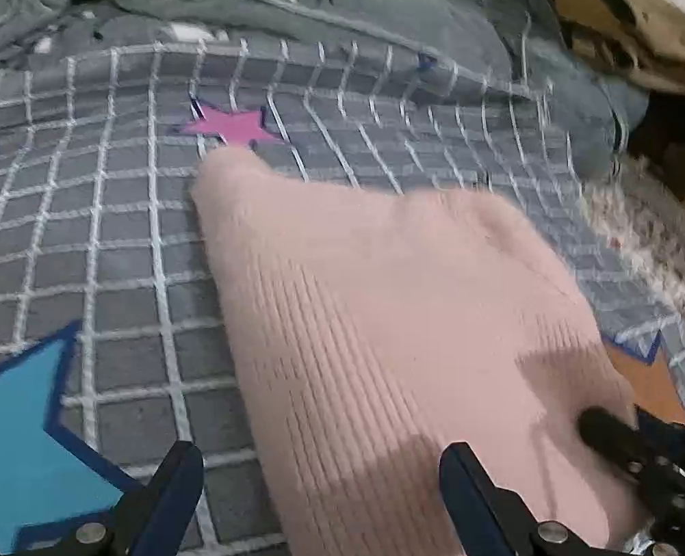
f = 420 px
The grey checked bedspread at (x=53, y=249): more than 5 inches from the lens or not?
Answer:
Yes.
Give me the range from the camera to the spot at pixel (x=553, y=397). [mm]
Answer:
Roughly 171 millimetres.
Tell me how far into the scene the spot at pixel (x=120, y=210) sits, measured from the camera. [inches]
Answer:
Roughly 10.2 inches.
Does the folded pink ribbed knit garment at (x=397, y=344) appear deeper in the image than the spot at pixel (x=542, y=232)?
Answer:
No.
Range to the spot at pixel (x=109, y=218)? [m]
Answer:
Roughly 0.253 metres.
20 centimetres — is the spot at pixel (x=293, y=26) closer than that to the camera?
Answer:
No.
